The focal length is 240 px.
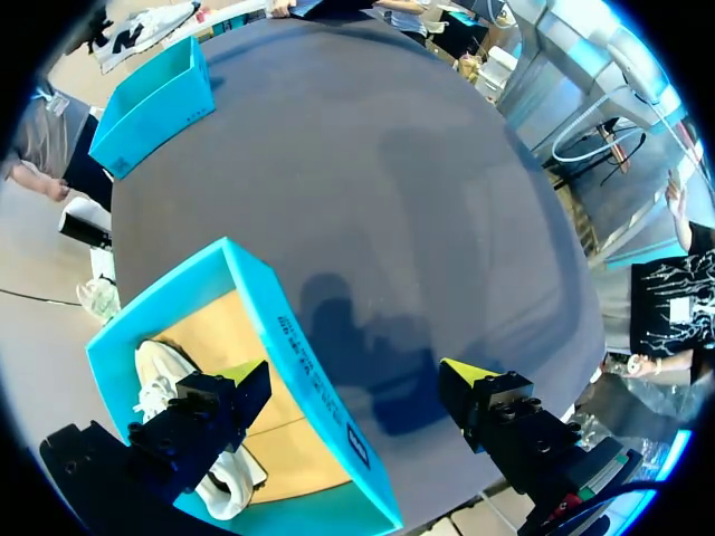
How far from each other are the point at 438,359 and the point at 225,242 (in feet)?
1.031

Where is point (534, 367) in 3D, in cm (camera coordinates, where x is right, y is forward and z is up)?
(34.2, 32.9, -18.1)

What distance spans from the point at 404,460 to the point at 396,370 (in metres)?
0.170

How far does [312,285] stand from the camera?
1.063 ft

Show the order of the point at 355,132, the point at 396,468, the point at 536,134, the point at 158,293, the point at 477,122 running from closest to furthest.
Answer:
the point at 158,293 < the point at 396,468 < the point at 355,132 < the point at 477,122 < the point at 536,134

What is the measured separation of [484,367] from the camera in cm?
32.3

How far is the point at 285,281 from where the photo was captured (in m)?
0.322

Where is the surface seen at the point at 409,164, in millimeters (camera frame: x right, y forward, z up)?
(93, 369, 187)

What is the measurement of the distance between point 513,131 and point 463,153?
234 mm

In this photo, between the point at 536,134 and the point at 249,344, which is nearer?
the point at 249,344

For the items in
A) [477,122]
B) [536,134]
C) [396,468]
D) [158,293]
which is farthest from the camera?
[536,134]

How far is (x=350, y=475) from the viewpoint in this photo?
157mm

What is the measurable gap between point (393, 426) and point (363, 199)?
35.0 cm

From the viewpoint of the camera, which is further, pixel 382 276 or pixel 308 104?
pixel 308 104

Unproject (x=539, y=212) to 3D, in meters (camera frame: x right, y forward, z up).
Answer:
(0.394, 0.383, 0.130)

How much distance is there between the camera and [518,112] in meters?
0.544

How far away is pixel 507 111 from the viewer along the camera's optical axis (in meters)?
0.597

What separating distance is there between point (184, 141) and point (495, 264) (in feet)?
2.178

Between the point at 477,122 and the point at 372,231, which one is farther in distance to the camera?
the point at 477,122

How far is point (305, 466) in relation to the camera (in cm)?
27.2

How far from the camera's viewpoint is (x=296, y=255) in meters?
0.329

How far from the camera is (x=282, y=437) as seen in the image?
0.914ft

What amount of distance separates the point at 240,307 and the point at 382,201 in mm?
264
